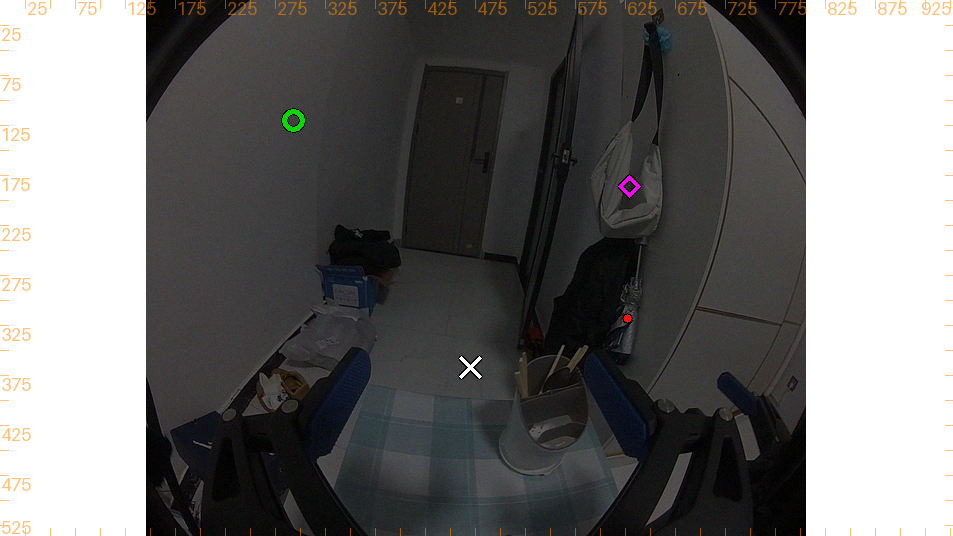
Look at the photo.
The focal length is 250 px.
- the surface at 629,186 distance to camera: 530 mm.
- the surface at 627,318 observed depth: 535 mm.
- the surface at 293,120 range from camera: 700 mm.
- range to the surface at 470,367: 1143 mm.
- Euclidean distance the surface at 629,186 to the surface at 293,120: 1250 mm.
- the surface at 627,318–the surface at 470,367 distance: 788 mm.
